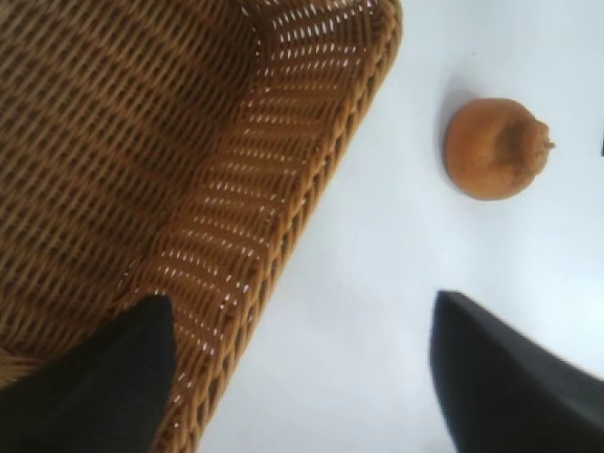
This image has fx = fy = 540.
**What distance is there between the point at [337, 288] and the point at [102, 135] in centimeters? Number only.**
19.3

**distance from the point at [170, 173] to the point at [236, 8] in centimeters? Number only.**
9.2

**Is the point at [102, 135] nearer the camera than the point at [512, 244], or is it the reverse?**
point at [102, 135]

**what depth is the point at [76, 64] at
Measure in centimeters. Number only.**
25.1

